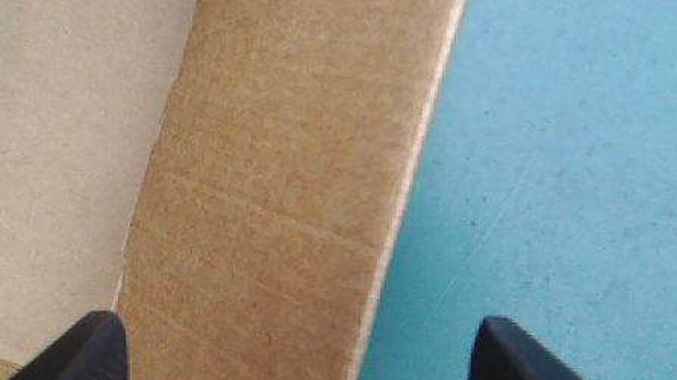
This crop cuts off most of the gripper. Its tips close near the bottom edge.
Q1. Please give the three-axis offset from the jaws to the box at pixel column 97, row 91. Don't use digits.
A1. Left by seventy-four millimetres, up by two millimetres and forward by one hundred seventy millimetres.

